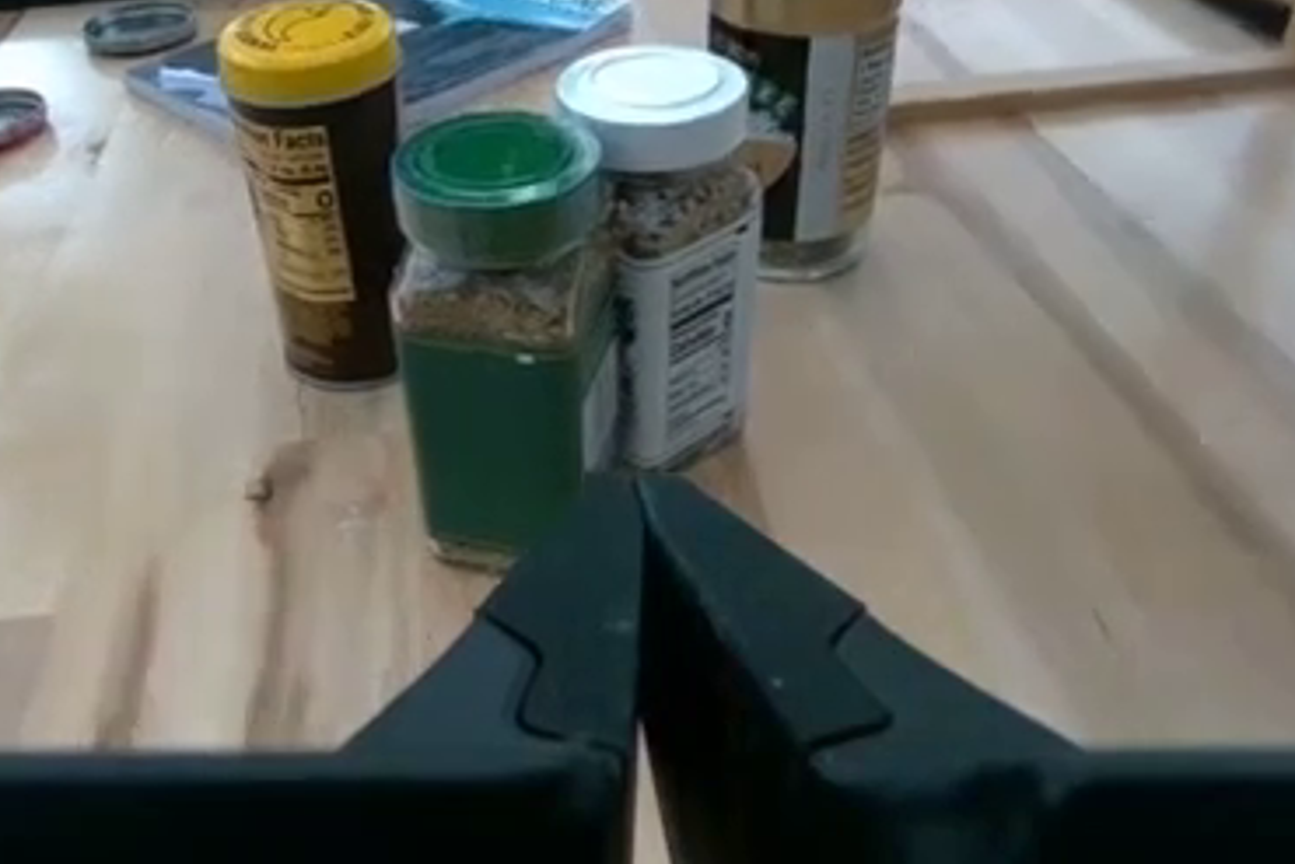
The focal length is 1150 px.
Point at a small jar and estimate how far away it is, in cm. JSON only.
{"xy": [649, 96], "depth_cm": 26.1}
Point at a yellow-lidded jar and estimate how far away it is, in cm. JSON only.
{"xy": [306, 50], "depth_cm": 29.2}
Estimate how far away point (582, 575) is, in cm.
8.2
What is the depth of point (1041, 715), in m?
0.243
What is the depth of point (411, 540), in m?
0.296
